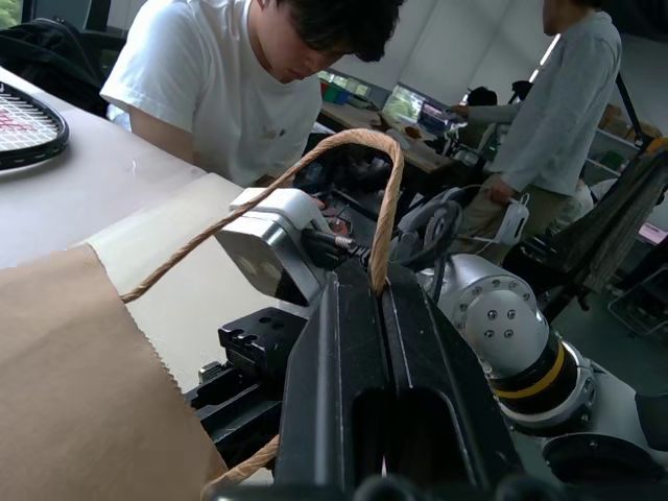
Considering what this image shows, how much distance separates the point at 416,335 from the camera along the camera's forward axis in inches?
2.64

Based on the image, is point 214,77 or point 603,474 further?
point 214,77

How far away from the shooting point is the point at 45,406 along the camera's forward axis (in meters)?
0.100

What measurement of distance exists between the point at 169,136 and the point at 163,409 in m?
0.626

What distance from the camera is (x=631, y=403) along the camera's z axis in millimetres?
269

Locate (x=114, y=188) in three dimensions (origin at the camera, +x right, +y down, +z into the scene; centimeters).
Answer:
(-25.0, -7.2, 46.4)

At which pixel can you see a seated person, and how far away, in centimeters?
(224, 95), 70.6 centimeters

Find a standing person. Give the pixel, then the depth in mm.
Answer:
[547, 116], 1178 mm

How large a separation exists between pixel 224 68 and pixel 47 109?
0.275m

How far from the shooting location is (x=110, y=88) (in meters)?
0.621

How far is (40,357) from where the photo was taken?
10.7 centimetres

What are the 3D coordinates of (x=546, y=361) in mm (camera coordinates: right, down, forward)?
(129, 67, 250)

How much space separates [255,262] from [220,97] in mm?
622

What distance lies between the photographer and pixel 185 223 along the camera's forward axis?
1.537 feet

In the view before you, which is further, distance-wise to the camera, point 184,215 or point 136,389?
point 184,215

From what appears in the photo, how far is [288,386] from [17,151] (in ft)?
1.555

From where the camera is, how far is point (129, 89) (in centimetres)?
61.7

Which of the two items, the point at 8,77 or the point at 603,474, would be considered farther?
the point at 8,77

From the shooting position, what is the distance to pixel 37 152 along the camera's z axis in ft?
1.386
